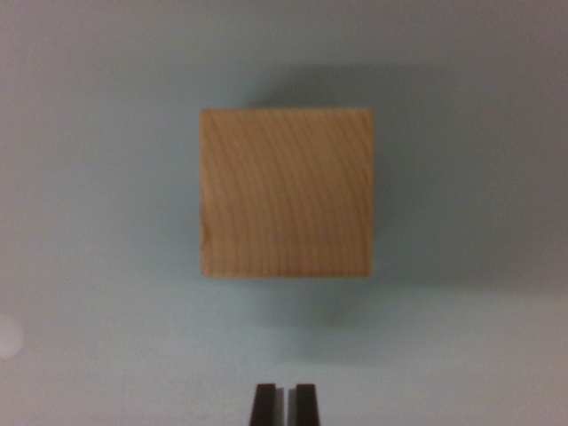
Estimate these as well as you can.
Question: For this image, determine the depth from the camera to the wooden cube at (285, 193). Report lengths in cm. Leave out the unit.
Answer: 13.7

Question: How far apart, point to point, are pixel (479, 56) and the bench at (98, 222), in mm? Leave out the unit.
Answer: 136

